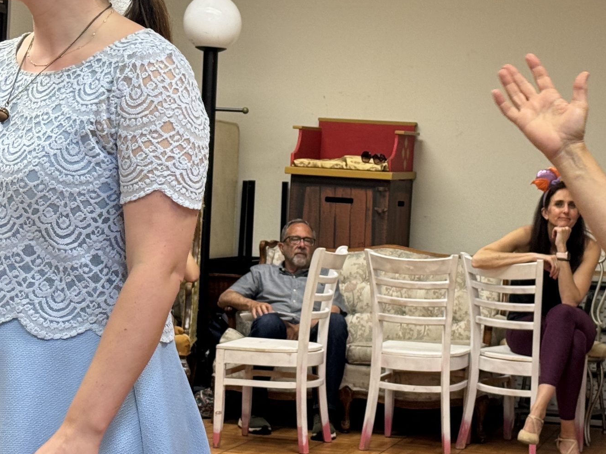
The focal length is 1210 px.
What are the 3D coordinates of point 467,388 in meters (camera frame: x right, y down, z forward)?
(0.82, 0.80, 5.97)

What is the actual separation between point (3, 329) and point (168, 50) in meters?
0.38

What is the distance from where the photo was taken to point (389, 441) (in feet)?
20.0

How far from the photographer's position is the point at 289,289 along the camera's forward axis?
21.5 ft

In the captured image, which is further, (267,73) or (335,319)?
(267,73)

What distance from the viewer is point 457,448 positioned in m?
5.93

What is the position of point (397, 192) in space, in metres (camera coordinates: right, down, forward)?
(0.62, -0.22, 7.86)

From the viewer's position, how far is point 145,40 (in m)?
1.48

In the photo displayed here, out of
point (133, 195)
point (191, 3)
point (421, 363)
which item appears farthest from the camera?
point (191, 3)

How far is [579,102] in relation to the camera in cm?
127

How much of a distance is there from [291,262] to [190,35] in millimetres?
1551

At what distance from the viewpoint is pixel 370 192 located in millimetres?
7650

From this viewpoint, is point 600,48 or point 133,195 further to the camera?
point 600,48

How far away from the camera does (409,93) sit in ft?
27.1

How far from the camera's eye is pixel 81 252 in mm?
1431

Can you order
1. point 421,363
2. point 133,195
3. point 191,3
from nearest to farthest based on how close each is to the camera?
point 133,195, point 421,363, point 191,3

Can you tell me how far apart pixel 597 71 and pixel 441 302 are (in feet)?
9.24

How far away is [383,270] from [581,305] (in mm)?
1175

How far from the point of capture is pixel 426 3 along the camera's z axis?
8.17m

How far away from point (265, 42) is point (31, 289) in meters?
7.22

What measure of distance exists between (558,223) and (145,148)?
4.73 meters

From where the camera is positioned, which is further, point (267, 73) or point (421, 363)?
point (267, 73)

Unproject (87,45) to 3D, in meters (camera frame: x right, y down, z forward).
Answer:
(-0.26, -0.22, 1.50)
